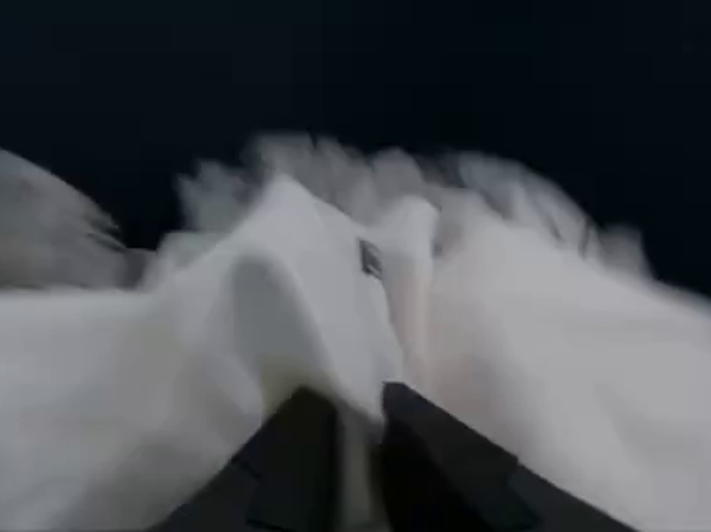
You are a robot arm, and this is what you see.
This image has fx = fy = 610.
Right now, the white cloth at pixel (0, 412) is 6.6 centimetres from the gripper tips.
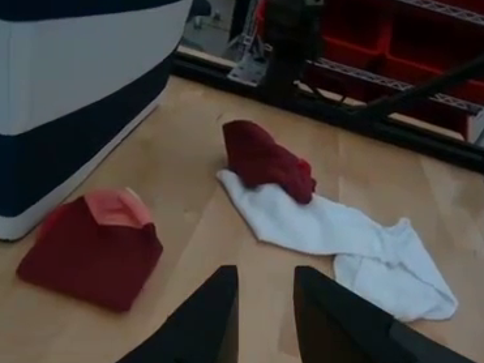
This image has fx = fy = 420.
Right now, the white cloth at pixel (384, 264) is 28.6 centimetres from the gripper tips.
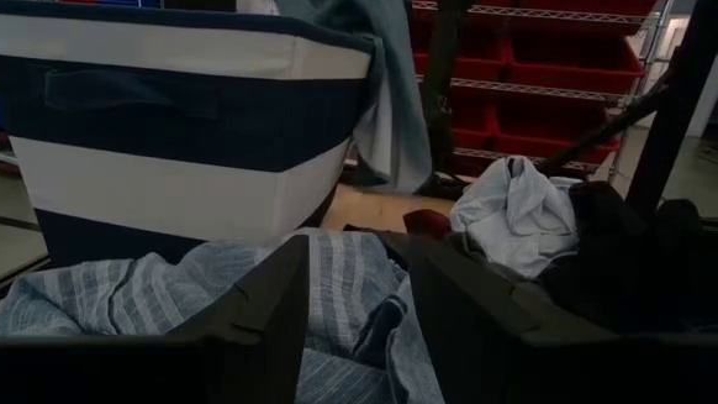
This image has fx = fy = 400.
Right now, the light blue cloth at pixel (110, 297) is 19.5 centimetres from the gripper tips.
